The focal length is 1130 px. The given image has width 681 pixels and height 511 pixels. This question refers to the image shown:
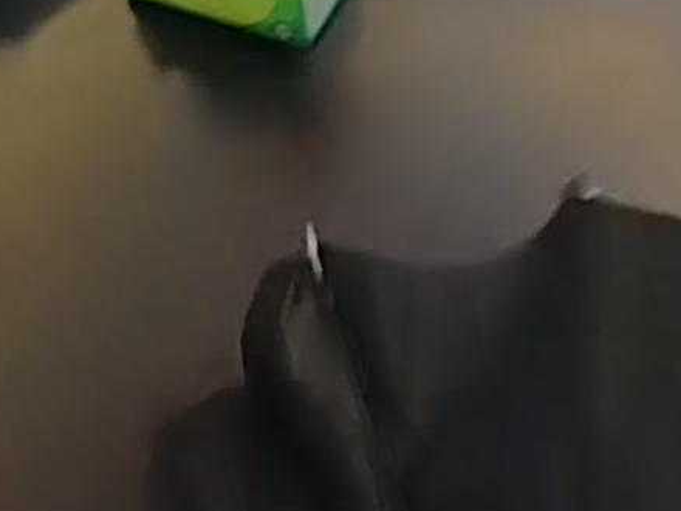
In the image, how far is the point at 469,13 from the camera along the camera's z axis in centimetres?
79.4

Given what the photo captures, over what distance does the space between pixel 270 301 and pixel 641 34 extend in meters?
0.43

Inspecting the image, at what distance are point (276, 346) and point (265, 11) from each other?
33.9 centimetres

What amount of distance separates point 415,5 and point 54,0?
26.7 centimetres

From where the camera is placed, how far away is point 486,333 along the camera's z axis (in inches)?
14.40

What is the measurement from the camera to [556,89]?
2.454 feet

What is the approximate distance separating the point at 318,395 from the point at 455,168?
0.37 m

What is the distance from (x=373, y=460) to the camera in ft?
1.27

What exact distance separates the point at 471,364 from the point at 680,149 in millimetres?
381

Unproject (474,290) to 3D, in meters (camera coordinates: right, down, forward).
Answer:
(0.044, 0.011, 0.371)

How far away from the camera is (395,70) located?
783 mm

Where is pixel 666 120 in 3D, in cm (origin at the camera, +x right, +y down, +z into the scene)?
(20.6, -8.6, 71.3)

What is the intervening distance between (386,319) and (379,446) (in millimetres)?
43

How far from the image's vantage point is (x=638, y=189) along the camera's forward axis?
2.274ft

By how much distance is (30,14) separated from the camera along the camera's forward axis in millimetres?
820

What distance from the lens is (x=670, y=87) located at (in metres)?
0.72

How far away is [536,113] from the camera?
744 mm

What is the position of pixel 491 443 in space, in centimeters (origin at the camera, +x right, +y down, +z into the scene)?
(4.7, 5.8, 35.7)
